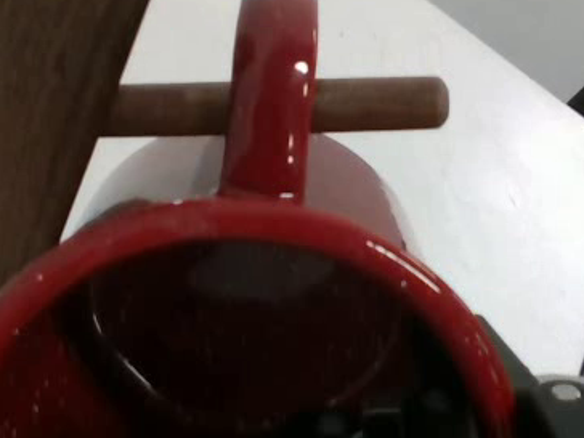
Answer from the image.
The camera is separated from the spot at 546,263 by 59.8 centimetres.
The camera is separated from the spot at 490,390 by 14.8 centimetres.
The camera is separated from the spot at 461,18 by 118.9 centimetres.
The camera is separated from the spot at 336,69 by 61.3 centimetres.
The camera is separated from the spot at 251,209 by 13.8 centimetres.
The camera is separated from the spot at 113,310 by 21.7 centimetres.
